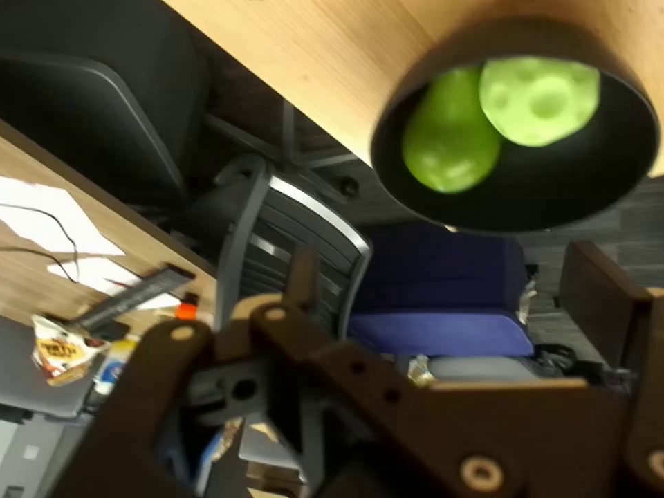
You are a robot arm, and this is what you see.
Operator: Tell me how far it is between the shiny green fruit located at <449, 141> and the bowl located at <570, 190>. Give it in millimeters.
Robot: roughly 103 mm
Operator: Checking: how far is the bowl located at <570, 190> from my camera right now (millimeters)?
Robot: roughly 350 mm
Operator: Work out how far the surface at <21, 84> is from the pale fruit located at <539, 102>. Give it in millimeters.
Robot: roughly 1193 mm
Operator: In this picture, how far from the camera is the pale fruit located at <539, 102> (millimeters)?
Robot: roughly 270 mm
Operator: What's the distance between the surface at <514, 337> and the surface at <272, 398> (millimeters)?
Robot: roughly 1917 mm
